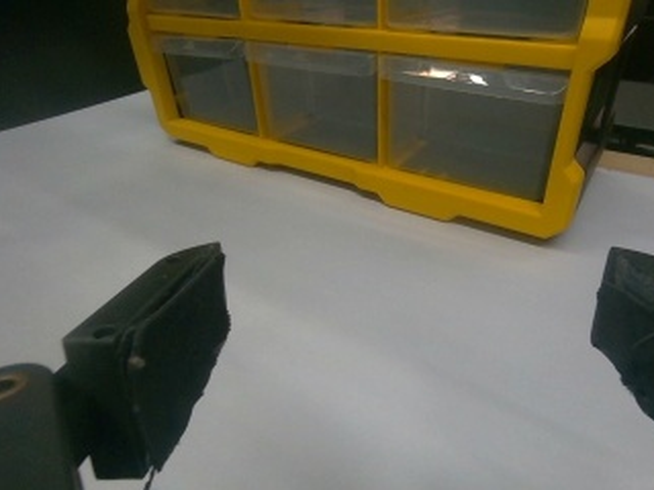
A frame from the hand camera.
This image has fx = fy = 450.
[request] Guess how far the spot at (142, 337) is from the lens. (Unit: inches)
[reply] About 2.7 in.
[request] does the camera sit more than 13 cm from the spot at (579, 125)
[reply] Yes.
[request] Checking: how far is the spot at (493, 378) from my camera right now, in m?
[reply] About 0.197 m.
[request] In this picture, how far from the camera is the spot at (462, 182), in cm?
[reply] About 29.9 cm.
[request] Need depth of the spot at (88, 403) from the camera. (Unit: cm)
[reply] About 6.9 cm.
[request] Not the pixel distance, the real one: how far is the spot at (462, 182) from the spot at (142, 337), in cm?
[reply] About 26.6 cm.
